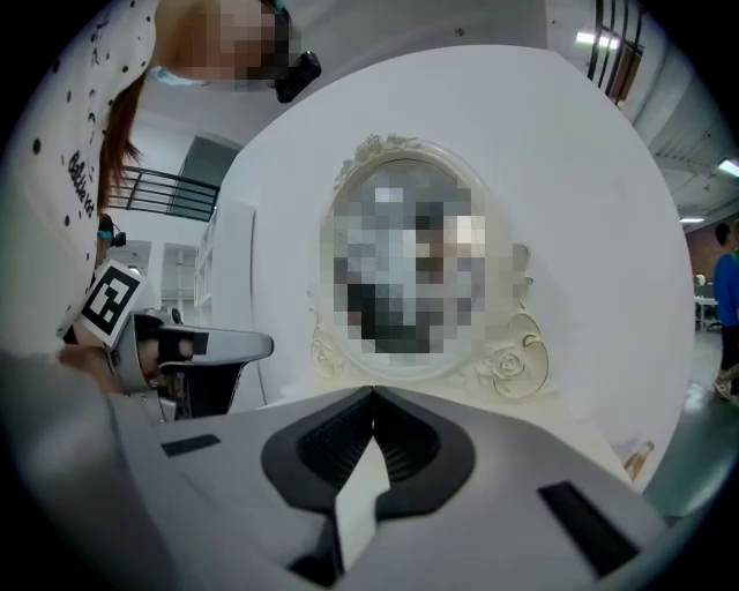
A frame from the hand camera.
Along the camera's viewing axis, the spot at (313,375) is 22.6 inches out.
The nearer to the camera, of the spot at (482,186) and the spot at (252,219), is the spot at (482,186).
The image puts the spot at (334,366) at a depth of 20.7 inches.
The spot at (323,178) appears at a camera distance of 23.5 inches.
